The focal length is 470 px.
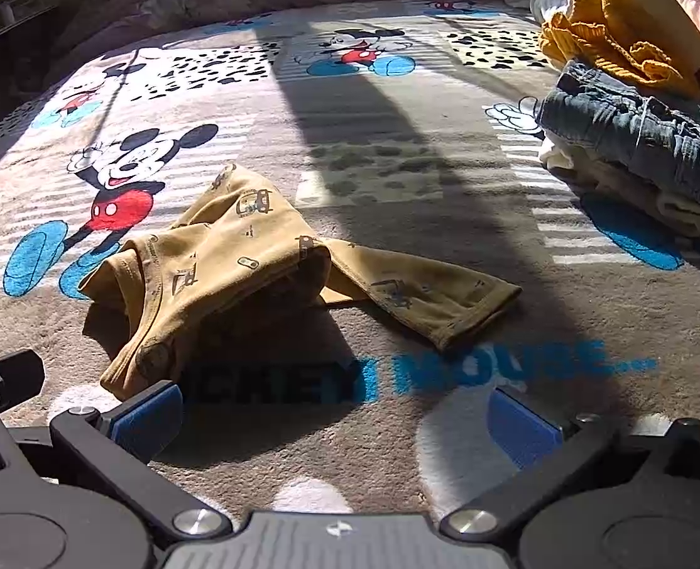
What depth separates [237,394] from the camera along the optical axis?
28.4 cm

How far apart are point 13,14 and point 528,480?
2023mm

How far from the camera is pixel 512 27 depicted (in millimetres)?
895

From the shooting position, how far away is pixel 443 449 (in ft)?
0.814

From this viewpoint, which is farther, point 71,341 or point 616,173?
point 616,173

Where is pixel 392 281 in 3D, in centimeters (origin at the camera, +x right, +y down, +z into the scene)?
(3.0, -0.2, 33.5)

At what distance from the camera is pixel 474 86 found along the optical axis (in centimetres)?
62.2

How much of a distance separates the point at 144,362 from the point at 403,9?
45.70 inches

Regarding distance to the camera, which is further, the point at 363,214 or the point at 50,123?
the point at 50,123

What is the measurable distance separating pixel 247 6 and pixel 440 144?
1054mm

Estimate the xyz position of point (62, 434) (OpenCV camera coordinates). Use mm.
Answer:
(-55, 29, 74)

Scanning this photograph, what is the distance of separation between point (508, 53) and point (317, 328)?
694mm

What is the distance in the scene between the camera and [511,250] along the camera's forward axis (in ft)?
1.179

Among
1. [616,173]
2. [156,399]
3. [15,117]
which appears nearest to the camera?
[156,399]

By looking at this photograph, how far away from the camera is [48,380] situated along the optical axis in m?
0.294

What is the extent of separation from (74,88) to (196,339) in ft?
3.121

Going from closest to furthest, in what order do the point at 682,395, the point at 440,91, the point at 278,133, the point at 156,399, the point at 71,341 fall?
the point at 156,399 → the point at 682,395 → the point at 71,341 → the point at 278,133 → the point at 440,91

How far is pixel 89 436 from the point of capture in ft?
0.249

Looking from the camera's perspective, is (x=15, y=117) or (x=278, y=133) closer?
(x=278, y=133)

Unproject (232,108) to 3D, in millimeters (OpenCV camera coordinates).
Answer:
(-166, -249, 615)

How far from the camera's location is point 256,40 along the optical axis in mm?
942

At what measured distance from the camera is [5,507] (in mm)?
48

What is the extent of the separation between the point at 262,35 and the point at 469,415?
3.293ft
